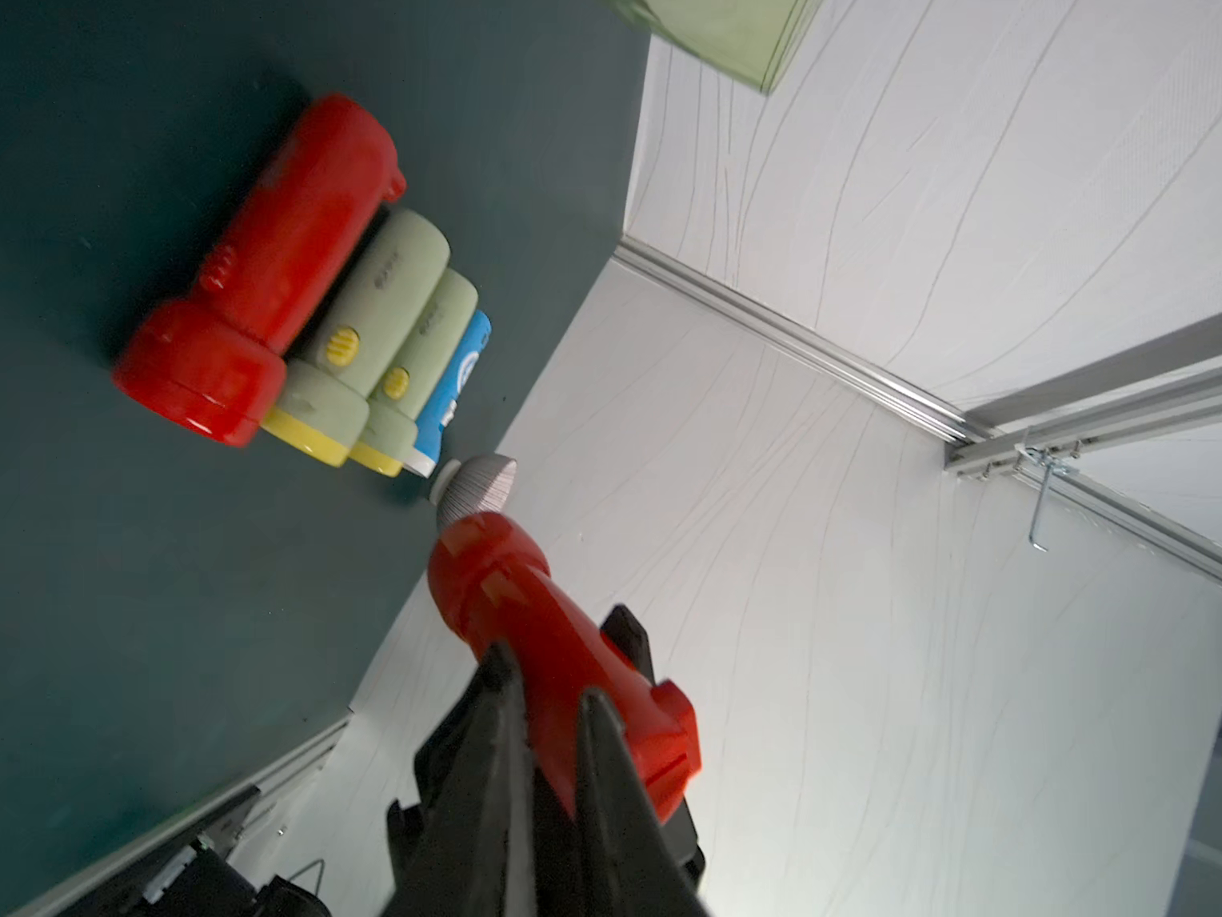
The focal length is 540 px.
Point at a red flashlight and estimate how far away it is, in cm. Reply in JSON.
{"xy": [202, 368], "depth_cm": 17.0}
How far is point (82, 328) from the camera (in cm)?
16.6
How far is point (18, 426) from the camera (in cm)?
16.3
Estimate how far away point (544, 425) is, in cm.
78.9
